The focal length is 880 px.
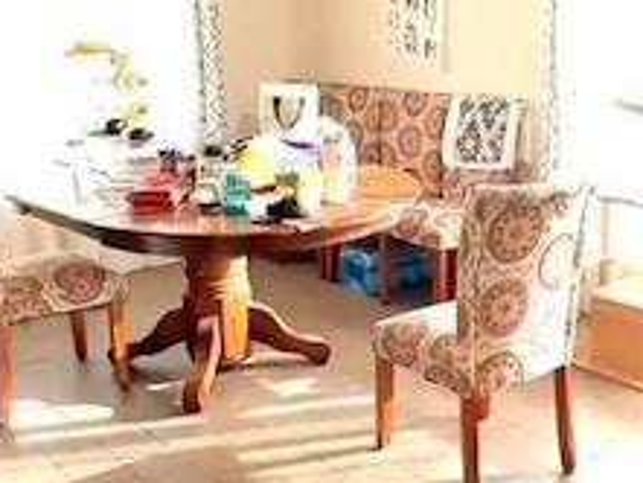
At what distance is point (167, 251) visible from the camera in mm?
2677

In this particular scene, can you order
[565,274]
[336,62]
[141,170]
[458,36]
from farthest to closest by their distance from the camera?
[336,62]
[458,36]
[141,170]
[565,274]

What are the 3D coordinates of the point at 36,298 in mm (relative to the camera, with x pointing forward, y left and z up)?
(3053, 893, -174)

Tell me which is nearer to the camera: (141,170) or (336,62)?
(141,170)

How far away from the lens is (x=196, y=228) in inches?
104

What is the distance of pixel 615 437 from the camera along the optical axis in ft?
8.85

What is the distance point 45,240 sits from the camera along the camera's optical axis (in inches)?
169

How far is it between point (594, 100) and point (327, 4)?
1834 mm

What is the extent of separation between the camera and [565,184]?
85.3 inches

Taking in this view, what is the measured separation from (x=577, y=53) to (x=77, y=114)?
7.40ft

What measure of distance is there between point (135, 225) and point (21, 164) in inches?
64.7

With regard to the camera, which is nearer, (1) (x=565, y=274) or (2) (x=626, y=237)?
(1) (x=565, y=274)

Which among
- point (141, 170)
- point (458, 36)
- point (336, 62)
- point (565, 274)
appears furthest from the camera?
point (336, 62)

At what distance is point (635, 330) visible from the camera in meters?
3.03

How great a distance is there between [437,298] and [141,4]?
77.7 inches

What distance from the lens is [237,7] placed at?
473 centimetres

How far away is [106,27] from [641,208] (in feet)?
8.40

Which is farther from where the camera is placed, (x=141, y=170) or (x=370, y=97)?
(x=370, y=97)

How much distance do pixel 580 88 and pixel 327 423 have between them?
1.66 m

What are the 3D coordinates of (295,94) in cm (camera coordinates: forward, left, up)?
(415, 10, 69)

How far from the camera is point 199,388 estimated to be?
3068 millimetres

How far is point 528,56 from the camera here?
3.72 m

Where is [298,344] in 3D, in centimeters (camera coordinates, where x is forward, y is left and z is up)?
(340, 7, -38)
